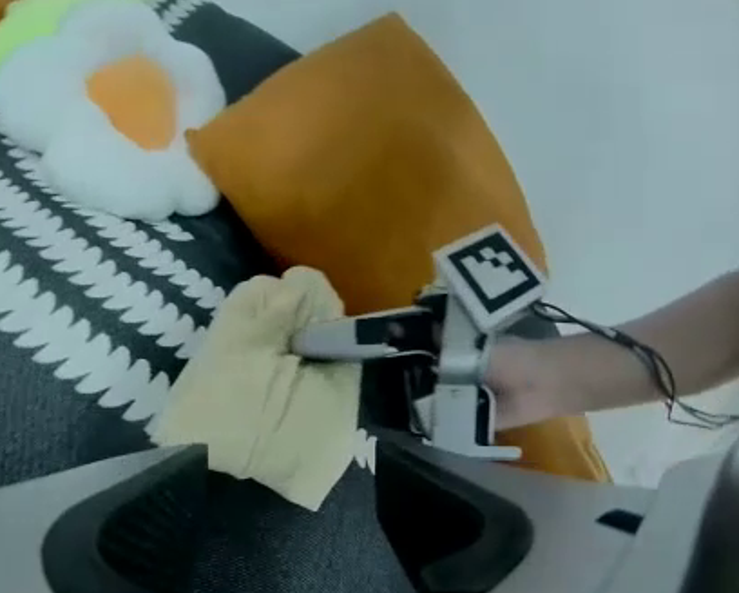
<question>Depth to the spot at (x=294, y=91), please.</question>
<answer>0.293 m</answer>
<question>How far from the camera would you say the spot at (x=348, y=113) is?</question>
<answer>0.307 m</answer>
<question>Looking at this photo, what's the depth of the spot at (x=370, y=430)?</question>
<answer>0.292 m</answer>
